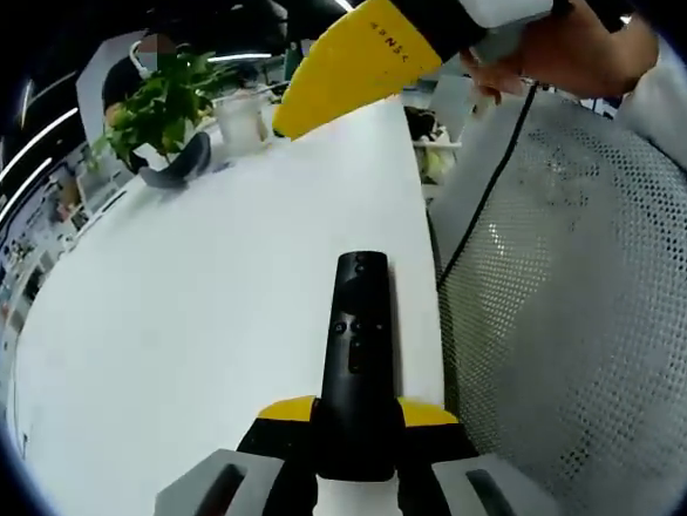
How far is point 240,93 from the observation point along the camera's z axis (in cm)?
39.9

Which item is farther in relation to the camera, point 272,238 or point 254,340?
point 272,238

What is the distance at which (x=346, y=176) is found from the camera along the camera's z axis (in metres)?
0.32

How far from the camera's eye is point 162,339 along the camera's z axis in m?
0.16

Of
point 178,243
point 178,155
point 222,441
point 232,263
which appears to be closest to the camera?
point 222,441

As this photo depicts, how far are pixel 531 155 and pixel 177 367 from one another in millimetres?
305

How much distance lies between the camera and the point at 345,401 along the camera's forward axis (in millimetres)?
97

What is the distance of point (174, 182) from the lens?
381 mm

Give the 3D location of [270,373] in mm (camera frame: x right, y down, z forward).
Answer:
(-47, 71, 138)

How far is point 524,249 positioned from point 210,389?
22.7 cm

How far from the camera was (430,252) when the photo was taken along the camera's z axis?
0.19m

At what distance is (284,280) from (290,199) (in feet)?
0.43

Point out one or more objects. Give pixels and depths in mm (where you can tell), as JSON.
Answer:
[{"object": "white cup", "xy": [239, 120], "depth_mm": 419}, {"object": "white table", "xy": [206, 325], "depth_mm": 171}, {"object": "potted plant", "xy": [165, 102]}, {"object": "black cable", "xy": [485, 195]}, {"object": "black remote", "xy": [359, 337], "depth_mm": 121}]

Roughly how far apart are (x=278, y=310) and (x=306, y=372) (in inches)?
2.12

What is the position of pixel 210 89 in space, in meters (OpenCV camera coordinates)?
(-0.316, -0.397, 0.419)

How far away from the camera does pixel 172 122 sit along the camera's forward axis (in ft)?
1.24

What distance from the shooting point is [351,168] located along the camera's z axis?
13.24 inches

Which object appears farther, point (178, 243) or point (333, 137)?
point (333, 137)
